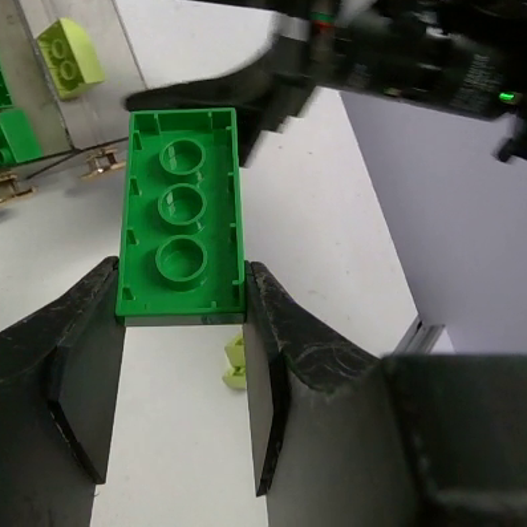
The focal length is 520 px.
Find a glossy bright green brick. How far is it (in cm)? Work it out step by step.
Pixel: (68, 49)
Edge pixels: (57, 23), (84, 91)
Apparent size = sqrt((84 - 57)^2 + (91 - 23)^2) = 73 px
Physical size ≈ 4.9 cm
Distance from the camera = focal length * physical size / apparent size = 520 * 4.9 / 73 = 34.9 cm
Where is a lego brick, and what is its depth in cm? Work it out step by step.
Pixel: (182, 227)
Edge pixels: (124, 218), (241, 215)
Apparent size = sqrt((241 - 124)^2 + (218 - 215)^2) = 117 px
Physical size ≈ 3.2 cm
Distance from the camera = focal length * physical size / apparent size = 520 * 3.2 / 117 = 14.2 cm
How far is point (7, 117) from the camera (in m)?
0.307
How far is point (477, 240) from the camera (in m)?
0.727
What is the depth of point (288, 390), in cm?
6.8
